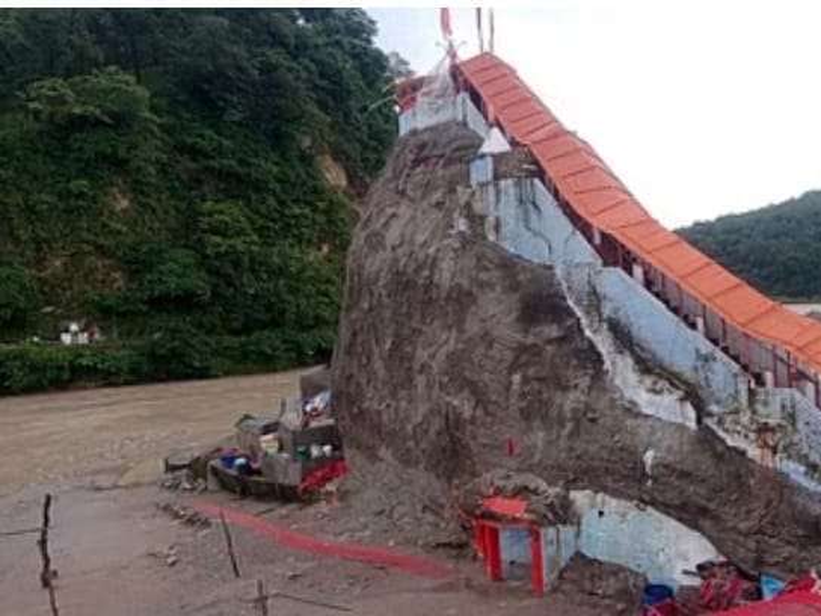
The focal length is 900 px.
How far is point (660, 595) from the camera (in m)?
7.756
